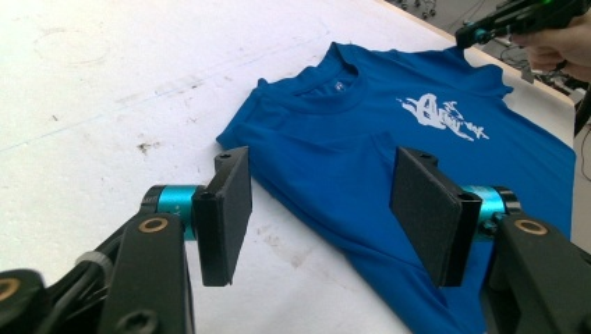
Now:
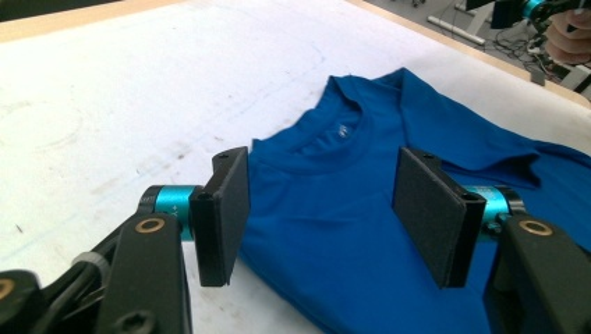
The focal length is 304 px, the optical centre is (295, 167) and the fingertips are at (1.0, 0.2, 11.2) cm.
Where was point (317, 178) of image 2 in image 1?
[313, 117]
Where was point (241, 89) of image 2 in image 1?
[252, 45]
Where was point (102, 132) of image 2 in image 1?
[126, 60]
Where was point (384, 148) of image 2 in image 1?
[375, 104]
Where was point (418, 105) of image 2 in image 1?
[410, 77]
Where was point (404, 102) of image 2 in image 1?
[398, 73]
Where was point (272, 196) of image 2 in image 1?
[272, 124]
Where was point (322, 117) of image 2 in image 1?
[322, 74]
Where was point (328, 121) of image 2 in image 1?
[326, 78]
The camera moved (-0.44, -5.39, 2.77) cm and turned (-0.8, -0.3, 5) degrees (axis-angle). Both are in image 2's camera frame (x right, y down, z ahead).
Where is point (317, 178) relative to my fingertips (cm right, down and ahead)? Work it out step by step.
Same point in image 1: (313, 117)
Lens distortion: small
Without the rotation = (313, 117) rotated by (0.8, 0.3, -5) degrees = (310, 111)
Parallax in y = 111 − 178 = -67 px
Pixels from centre = 111 − 167 = -56 px
Depth = (focal length × move down − pixels from centre × move ahead) ÷ parallax = (304 × (-5.39) − (-56) × 2.77) ÷ (-67) = (-1638.56 − (-155.12)) ÷ (-67) = -1483.44 ÷ (-67) = 22.1 cm
Right of the camera = (x − centre x) × depth ÷ focal length = (317 − 295) × 22.1 ÷ 304 = 1.6 cm
Down from the camera = (y − centre y) × depth ÷ focal length = (178 − 167) × 22.1 ÷ 304 = 0.8 cm
From the fingertips = (right, down, depth) − fingertips = (1.6, 0.8, 22.1) − (1.0, 0.2, 11.2) = (0.6, 0.6, 10.9) cm
If I closed now, would that point be between the fingertips? no
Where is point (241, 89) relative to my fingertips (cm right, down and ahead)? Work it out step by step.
Same point in image 1: (252, 45)
Lens distortion: small
Without the rotation = (252, 45) rotated by (0.8, 0.3, -5) degrees = (243, 44)
Parallax in y = 44 − 89 = -45 px
Pixels from centre = 44 − 167 = -123 px
Depth = (focal length × move down − pixels from centre × move ahead) ÷ parallax = (304 × (-5.39) − (-123) × 2.77) ÷ (-45) = (-1638.56 − (-340.71)) ÷ (-45) = -1297.85 ÷ (-45) = 28.8 cm
Right of the camera = (x − centre x) × depth ÷ focal length = (241 − 295) × 28.8 ÷ 304 = -5.1 cm
Down from the camera = (y − centre y) × depth ÷ focal length = (89 − 167) × 28.8 ÷ 304 = -7.4 cm
From the fingertips = (right, down, depth) − fingertips = (-5.1, -7.4, 28.8) − (1.0, 0.2, 11.2) = (-6.1, -7.6, 17.6) cm
If I closed now, would that point be between the fingertips? no
